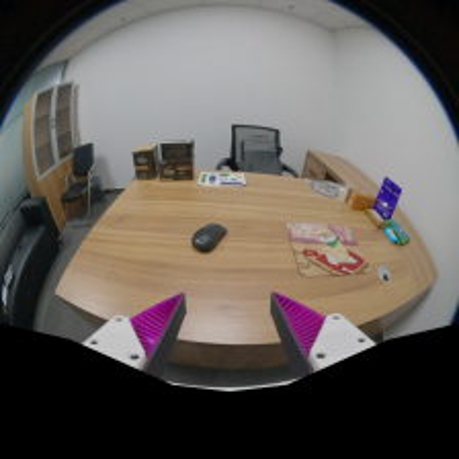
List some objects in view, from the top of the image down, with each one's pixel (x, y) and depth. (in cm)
- black mesh office chair: [253, 148]; 130.5 cm
- brown cardboard box: [146, 156]; 66.5 cm
- wooden side cabinet: [314, 167]; 132.7 cm
- brown cardboard box: [169, 171]; 70.0 cm
- orange box: [357, 199]; 63.2 cm
- black computer mouse: [205, 238]; 43.4 cm
- cartoon mouse pad: [318, 248]; 46.3 cm

